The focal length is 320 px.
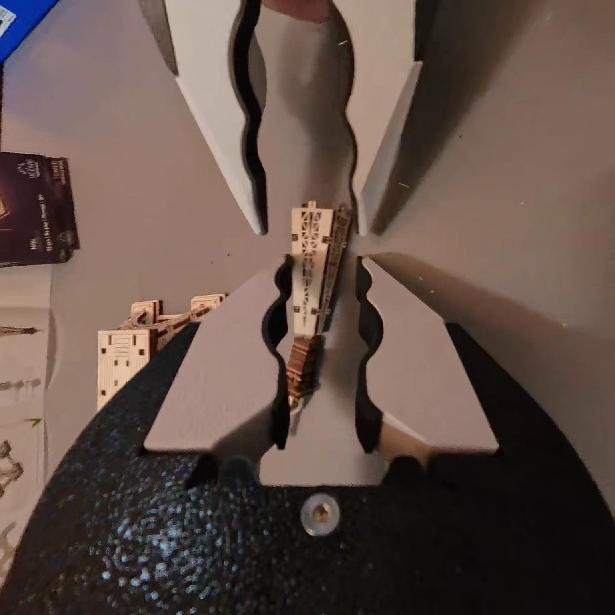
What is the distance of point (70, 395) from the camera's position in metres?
0.277

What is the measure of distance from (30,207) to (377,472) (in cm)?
32.4

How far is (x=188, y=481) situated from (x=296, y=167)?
0.157 m

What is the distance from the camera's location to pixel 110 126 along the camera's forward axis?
0.853 feet

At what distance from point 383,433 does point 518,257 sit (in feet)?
0.317

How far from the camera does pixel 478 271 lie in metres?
0.129

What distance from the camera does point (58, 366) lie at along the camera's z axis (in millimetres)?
288

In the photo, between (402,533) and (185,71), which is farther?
(185,71)

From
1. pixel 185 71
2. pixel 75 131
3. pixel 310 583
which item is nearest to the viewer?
pixel 310 583

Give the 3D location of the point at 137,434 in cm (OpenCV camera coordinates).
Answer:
(-3.4, 2.5, 6.9)

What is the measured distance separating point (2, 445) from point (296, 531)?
1.108 feet

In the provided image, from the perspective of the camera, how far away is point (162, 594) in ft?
0.148

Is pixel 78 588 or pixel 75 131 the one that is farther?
pixel 75 131

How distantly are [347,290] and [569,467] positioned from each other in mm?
110

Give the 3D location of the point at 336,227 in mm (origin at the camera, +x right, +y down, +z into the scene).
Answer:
(14, -37, 147)

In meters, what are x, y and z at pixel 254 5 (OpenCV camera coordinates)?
(-0.017, -0.097, 0.100)

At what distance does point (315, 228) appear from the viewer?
0.473ft

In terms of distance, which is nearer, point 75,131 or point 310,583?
point 310,583

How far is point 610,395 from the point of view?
0.108 meters

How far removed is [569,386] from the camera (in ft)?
0.374

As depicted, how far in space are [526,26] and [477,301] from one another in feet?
0.369

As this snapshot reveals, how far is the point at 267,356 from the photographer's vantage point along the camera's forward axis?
8.5 cm

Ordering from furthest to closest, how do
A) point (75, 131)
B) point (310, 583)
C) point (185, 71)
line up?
1. point (75, 131)
2. point (185, 71)
3. point (310, 583)
